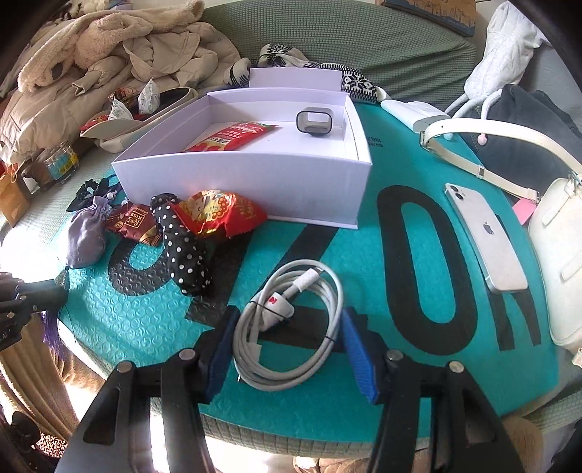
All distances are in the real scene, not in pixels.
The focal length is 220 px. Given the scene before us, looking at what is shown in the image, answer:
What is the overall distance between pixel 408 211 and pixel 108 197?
1.070 ft

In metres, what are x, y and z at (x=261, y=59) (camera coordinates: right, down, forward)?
(-0.073, -0.511, 0.429)

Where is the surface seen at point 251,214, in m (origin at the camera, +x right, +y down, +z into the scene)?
(-0.025, -0.025, 0.149)

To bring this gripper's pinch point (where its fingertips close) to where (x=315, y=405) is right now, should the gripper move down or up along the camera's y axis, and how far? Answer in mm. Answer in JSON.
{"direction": "down", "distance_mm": 43}

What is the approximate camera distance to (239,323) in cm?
11.0

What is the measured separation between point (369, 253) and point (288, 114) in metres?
0.260

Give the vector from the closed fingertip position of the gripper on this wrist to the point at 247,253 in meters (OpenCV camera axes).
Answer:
(-0.031, -0.035, 0.028)

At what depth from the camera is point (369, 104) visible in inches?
16.42

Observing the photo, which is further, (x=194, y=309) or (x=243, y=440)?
(x=194, y=309)

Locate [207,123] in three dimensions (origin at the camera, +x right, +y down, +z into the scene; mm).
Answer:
(-131, -205, 299)

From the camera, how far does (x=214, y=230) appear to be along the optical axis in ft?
0.461

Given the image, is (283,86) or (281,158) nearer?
(281,158)

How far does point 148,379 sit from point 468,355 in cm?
17.9

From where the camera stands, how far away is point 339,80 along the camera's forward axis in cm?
40.3

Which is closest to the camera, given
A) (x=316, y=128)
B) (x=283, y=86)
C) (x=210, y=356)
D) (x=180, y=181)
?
(x=210, y=356)

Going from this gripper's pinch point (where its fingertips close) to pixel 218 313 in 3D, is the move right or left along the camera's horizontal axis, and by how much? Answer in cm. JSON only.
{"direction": "left", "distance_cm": 4.4}

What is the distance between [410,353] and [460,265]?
3.72 inches

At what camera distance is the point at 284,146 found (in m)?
0.252

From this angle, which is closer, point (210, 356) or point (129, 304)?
point (210, 356)

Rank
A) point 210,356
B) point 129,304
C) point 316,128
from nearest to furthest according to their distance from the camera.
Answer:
point 210,356
point 129,304
point 316,128

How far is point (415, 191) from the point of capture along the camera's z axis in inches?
8.14

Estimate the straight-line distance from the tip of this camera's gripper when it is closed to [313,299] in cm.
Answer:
1.7

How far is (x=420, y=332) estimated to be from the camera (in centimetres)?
11.7

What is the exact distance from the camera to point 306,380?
0.328 feet

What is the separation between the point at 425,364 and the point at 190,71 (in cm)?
65.8

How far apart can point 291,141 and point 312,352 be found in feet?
0.802

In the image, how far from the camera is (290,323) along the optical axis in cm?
12.5
